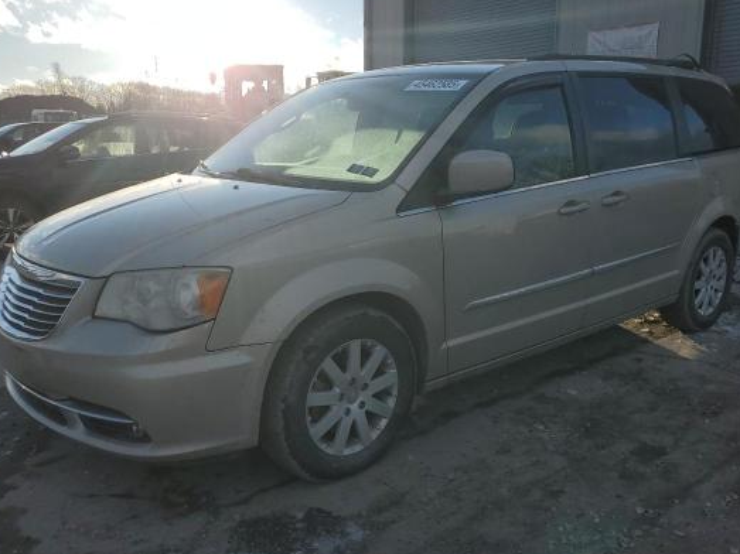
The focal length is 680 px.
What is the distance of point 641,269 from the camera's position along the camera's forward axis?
4067 millimetres

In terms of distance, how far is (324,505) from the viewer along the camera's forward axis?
107 inches

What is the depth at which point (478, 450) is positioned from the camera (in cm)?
316

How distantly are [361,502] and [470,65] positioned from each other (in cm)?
226

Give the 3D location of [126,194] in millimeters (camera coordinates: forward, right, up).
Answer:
(3355, -1194, 406)

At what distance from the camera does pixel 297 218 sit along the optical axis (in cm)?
269

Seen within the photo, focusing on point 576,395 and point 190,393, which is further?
point 576,395

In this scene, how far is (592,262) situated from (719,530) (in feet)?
5.17

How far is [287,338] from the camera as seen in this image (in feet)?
8.53

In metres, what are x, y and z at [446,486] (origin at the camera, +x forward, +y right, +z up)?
(2.85, 0.32, -0.89)

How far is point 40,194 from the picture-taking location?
773cm

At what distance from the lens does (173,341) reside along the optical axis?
241 cm

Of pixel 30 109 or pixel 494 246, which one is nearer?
pixel 494 246

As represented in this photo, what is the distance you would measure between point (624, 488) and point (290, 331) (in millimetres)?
1545

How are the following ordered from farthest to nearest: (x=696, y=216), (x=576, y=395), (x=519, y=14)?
(x=519, y=14), (x=696, y=216), (x=576, y=395)

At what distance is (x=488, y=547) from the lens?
2.44 m

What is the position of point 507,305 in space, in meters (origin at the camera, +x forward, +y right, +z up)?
(3.32, 0.68, -0.14)

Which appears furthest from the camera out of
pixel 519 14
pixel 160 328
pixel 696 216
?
pixel 519 14

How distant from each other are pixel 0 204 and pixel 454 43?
930cm

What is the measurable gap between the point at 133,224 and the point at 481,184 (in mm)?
1475

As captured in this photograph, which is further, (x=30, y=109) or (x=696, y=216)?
(x=30, y=109)

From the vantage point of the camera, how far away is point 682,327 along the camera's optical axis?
185 inches

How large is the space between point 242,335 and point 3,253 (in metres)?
6.35
